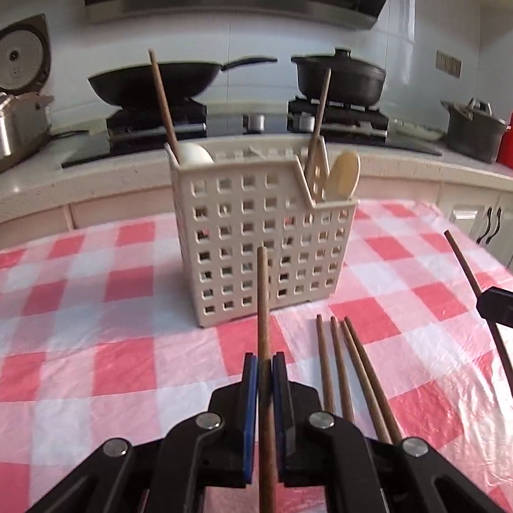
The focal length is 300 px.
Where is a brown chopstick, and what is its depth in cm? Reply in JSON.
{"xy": [392, 427], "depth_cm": 19.4}
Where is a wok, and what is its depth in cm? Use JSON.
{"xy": [129, 87], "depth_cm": 45.9}
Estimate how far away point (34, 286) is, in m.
0.303
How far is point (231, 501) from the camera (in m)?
0.154
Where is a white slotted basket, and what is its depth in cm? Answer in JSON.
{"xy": [248, 200], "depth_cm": 20.5}
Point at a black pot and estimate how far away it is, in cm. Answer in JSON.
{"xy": [357, 80], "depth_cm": 56.1}
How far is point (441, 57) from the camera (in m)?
0.868
